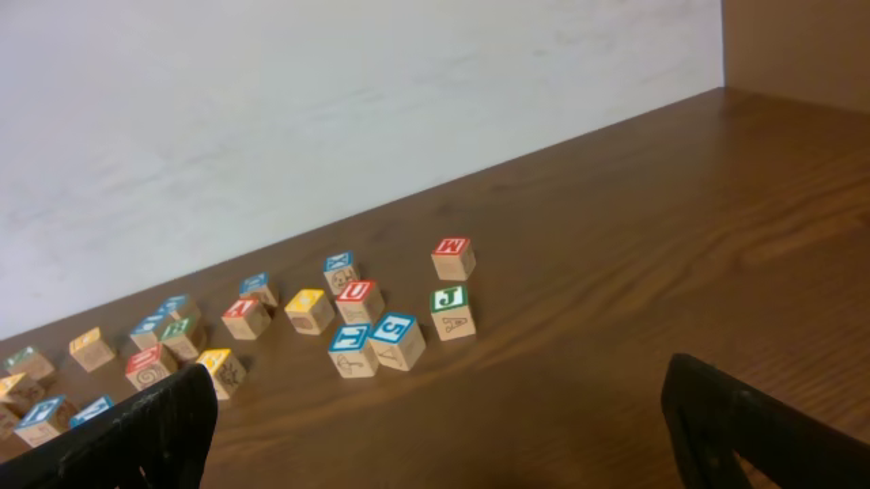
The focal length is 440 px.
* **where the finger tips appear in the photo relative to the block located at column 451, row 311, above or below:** below
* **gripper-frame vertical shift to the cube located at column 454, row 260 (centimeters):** down by 11.4
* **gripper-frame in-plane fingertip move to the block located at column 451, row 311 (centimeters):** right by 1.5, then down by 12.0
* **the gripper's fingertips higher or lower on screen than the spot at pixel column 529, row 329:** lower
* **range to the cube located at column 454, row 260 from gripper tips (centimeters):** 31.7
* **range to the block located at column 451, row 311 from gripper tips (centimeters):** 25.0
